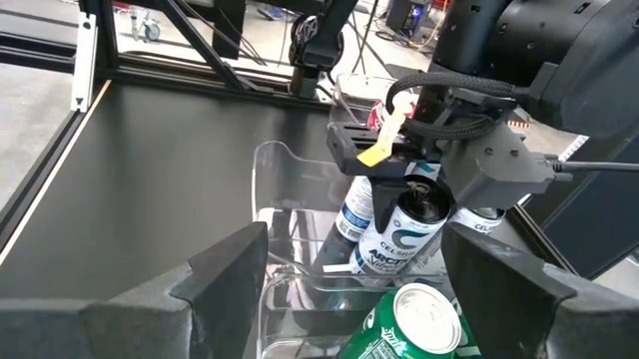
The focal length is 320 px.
(1) Tell me the distance between the camera and the spot at x=301, y=68. No need to be exact.
Solution: The distance between the camera and the spot at x=301, y=68 comes out to 652 millimeters.
(2) Tell me the distance between the camera and the spot at x=376, y=120. No need to be exact.
Solution: The distance between the camera and the spot at x=376, y=120 comes out to 520 millimeters.
(3) Tell me the distance between the camera and the spot at x=112, y=79. No need to be exact.
Solution: The distance between the camera and the spot at x=112, y=79 comes out to 569 millimeters.
(4) Tell me the distance between the camera and the spot at x=225, y=224. No need to be exact.
Solution: The distance between the camera and the spot at x=225, y=224 comes out to 412 millimeters.
